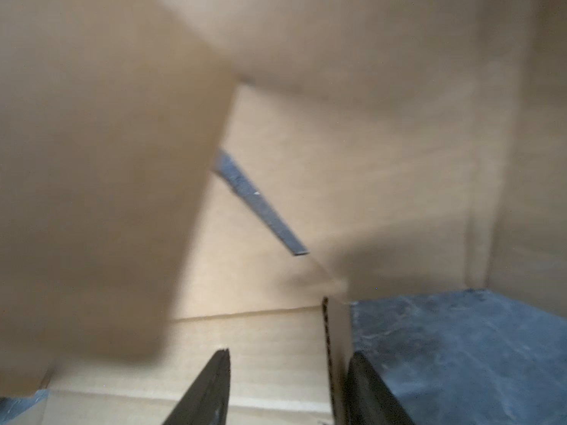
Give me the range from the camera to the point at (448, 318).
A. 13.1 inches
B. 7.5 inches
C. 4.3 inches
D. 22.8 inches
C

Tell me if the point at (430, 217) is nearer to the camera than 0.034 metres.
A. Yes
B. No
B

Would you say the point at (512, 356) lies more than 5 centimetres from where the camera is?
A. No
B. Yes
B

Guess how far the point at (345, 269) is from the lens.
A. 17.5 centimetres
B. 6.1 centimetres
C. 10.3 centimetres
C

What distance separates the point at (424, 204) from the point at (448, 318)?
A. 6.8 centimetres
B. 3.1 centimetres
A

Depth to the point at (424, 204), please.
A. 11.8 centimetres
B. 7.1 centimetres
B

